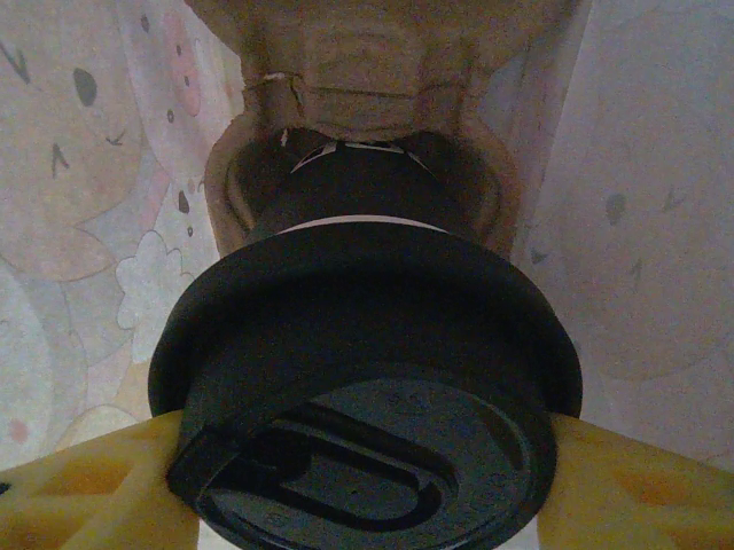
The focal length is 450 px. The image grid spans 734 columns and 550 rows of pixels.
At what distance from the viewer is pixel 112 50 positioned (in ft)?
0.550

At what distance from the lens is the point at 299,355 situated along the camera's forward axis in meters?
0.066

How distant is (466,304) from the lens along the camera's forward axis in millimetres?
77

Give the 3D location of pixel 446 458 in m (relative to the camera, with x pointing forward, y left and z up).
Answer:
(0.077, -0.014, -0.031)

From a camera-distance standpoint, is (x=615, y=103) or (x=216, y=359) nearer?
(x=216, y=359)

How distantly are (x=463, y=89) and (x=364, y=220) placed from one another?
0.253 ft

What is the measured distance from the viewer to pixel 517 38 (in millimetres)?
127

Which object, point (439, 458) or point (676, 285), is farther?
point (676, 285)

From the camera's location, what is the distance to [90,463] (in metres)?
0.071

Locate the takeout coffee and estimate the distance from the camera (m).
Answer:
(367, 378), 0.064 m

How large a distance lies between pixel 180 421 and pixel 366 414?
3.8cm

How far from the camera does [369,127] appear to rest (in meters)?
0.136

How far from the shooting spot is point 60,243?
21.2 cm

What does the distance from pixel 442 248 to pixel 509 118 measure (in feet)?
0.379

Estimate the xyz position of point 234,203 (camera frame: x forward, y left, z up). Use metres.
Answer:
(0.144, 0.042, 0.023)

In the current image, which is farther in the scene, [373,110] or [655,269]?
[655,269]

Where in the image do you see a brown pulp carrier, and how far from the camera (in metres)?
[367,70], 0.126 metres

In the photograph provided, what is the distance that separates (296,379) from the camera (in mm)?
64

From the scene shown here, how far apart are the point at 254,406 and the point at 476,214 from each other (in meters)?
0.112
